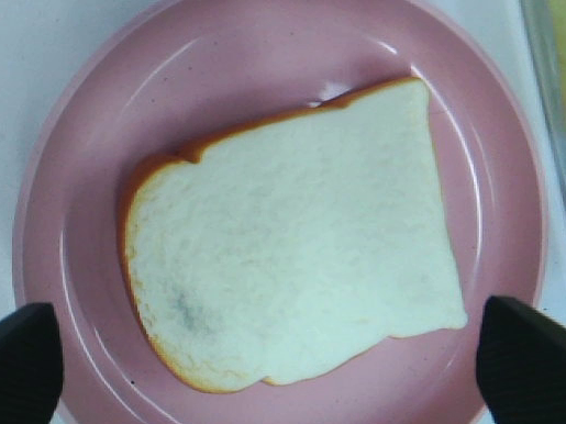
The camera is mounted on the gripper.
Quick one: the spot at column 444, row 402 nearer the lens than the spot at column 90, row 248? True or false?
false

How much distance separates the camera from the spot at column 302, row 319 in inches? Answer in a sentence.
The depth of the spot at column 302, row 319 is 8.4 inches.

What's the distance from my viewpoint to the spot at column 326, row 96 in inches? Answer in a sentence.
In this image, the depth of the spot at column 326, row 96 is roughly 8.9 inches.

Compute the depth of the spot at column 53, row 386 in camera coordinates. I need it in inches. Answer in a sentence.
Measured from the camera, the spot at column 53, row 386 is 4.5 inches away.

Between the spot at column 326, row 96 and the spot at column 376, row 145, what's the distance in inches? Answer in a sentence.
The spot at column 326, row 96 and the spot at column 376, row 145 are 1.3 inches apart.

What's the camera's distance to the spot at column 376, row 145 in inches? Answer in a sentence.
The estimated depth of the spot at column 376, row 145 from the camera is 8.4 inches.

